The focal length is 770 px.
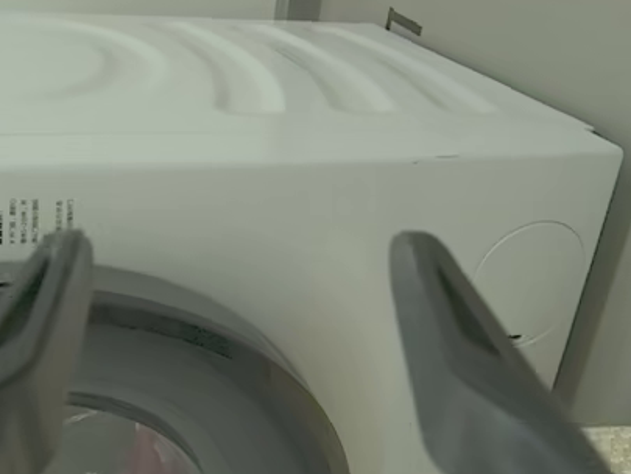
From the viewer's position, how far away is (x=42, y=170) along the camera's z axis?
1.232 feet

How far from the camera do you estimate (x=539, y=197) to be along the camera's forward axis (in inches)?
19.32

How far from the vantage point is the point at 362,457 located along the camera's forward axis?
1.698ft

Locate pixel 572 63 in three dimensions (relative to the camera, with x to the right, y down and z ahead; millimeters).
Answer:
(197, -136, 628)

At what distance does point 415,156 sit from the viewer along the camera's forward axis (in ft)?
1.488

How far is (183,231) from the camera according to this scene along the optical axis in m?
0.414

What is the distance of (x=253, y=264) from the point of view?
0.436 metres

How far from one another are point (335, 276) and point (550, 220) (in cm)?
14.4

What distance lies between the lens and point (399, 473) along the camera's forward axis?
0.533 meters

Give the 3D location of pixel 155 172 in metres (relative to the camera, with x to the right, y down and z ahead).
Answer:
(-0.087, -0.035, 0.398)

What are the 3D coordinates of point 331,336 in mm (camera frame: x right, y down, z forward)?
(7, 60, 471)

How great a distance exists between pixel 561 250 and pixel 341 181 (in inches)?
6.37

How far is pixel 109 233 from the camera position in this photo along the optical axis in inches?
15.71

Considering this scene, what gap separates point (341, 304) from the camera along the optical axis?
0.466 m
